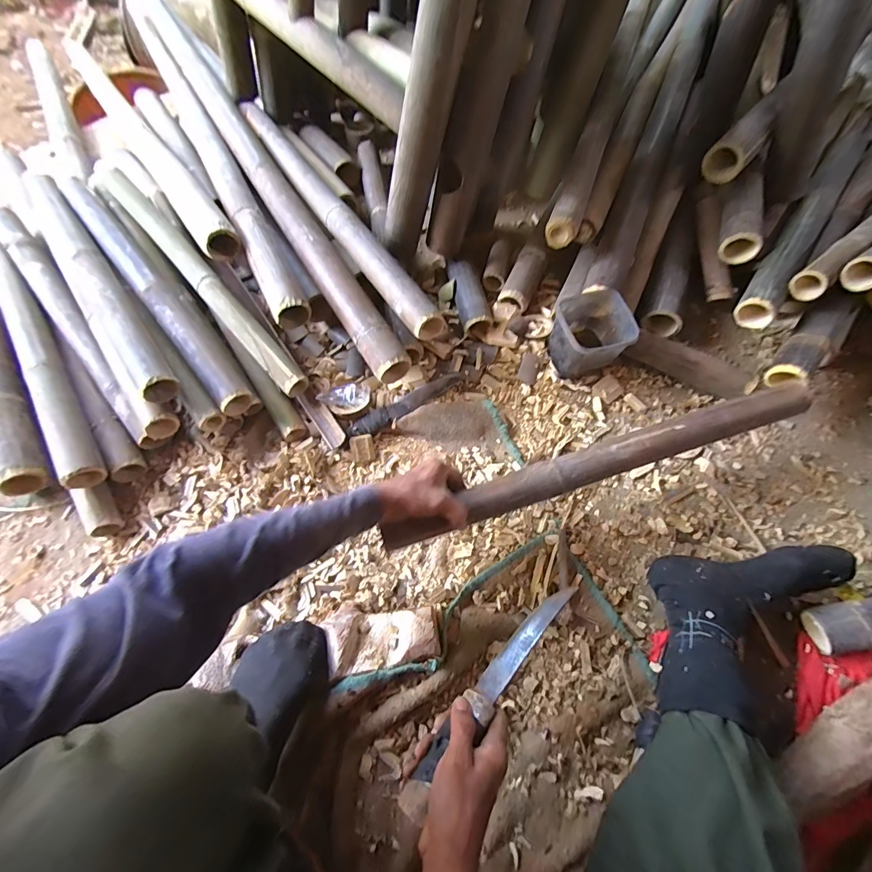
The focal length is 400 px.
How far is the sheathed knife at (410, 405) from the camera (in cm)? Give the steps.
Edges: (349, 435), (462, 377)
True size parallel to the image plane ≈ 23.1 cm
Apparent size = sqrt((462 - 349)^2 + (435 - 377)^2) = 127 px
Distance = focal length * true size / apparent size = 400 * 23.1 / 127 = 72.8 cm
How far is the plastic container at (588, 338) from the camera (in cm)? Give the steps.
Edges: (548, 353), (633, 314)
True size parallel to the image plane ≈ 17.0 cm
Apparent size = sqrt((633 - 548)^2 + (353 - 314)^2) = 94 px
Distance = focal length * true size / apparent size = 400 * 17.0 / 94 = 72.3 cm
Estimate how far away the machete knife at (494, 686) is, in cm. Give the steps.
Edges: (574, 588), (421, 783)
True size parallel to the image plane ≈ 29.3 cm
Apparent size = sqrt((574 - 421)^2 + (783 - 588)^2) = 248 px
Distance = focal length * true size / apparent size = 400 * 29.3 / 248 = 47.3 cm
